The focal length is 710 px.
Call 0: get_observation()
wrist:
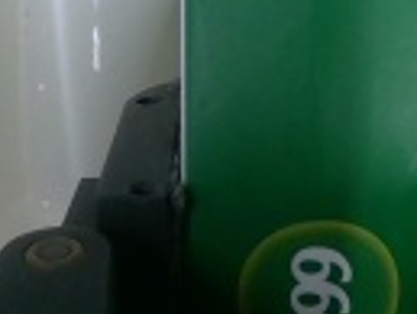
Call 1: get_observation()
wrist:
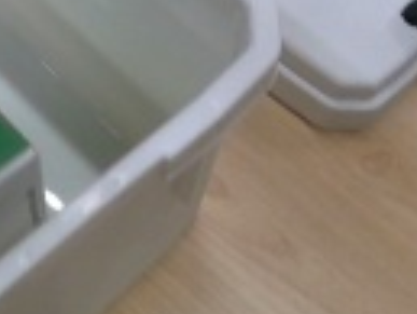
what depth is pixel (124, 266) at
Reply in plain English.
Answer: Around 23.7 cm.
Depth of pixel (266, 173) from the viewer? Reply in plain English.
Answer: 29.8 cm, roughly.
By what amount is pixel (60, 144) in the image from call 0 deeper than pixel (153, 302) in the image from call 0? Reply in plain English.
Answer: Approximately 13.9 cm.
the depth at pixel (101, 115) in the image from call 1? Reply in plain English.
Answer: About 29.7 cm from the camera.
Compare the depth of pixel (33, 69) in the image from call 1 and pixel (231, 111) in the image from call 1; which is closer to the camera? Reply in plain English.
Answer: Should be pixel (231, 111) in the image from call 1.
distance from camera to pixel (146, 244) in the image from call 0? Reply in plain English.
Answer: Somewhere near 8.0 cm.
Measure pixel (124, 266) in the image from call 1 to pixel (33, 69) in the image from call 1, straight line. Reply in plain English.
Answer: That's roughly 11.1 cm.
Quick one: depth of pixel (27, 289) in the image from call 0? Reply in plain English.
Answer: 7.0 cm.
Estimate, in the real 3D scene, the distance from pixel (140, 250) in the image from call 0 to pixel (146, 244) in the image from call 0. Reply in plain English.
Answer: Somewhere around 0.1 cm.
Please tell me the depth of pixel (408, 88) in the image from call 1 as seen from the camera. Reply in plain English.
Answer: 32.5 cm or so.
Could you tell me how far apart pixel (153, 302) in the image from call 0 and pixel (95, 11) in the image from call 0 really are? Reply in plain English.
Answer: 14.4 cm or so.
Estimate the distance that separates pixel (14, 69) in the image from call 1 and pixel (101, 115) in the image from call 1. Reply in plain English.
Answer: ~4.4 cm
